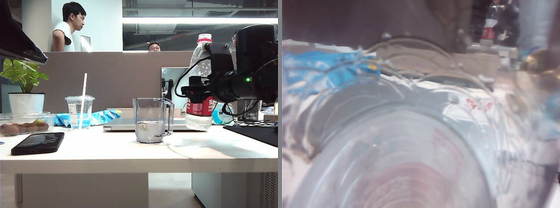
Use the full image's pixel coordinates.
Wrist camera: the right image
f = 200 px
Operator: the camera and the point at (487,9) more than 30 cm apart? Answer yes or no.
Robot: yes
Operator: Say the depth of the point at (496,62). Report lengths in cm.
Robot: The depth is 53.3 cm.
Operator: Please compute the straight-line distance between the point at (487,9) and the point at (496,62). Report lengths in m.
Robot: My estimate is 0.135 m.
